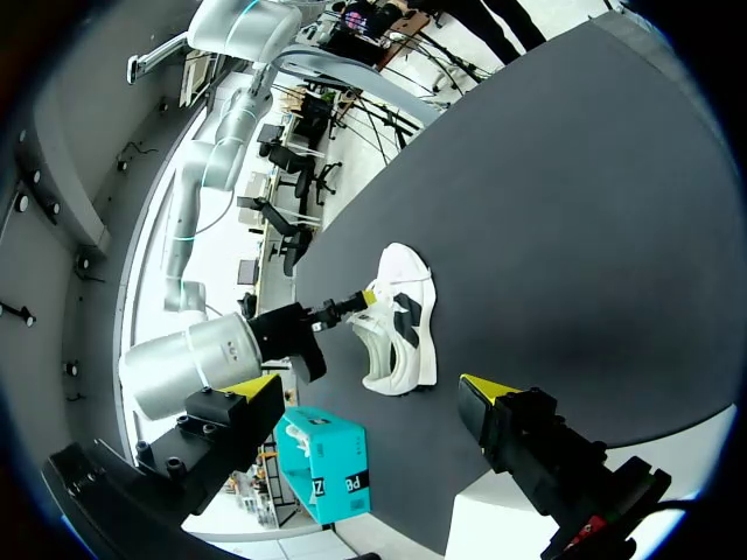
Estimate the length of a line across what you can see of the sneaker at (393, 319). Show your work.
True span ≈ 14.2 cm
Opposite edges: (349, 319), (430, 319)
Span in the image = 430 - 349 = 81 px
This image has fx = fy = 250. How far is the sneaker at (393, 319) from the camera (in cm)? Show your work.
Depth = focal length × true span / span in the image = 250 × 14.2 / 81 = 43.8 cm
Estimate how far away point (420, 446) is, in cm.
40.6
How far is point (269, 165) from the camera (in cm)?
383.5
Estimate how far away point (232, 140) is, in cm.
50.9
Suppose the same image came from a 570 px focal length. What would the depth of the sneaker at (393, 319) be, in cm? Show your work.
Depth = focal length × true span / span in the image = 570 × 14.2 / 81 = 99.9 cm
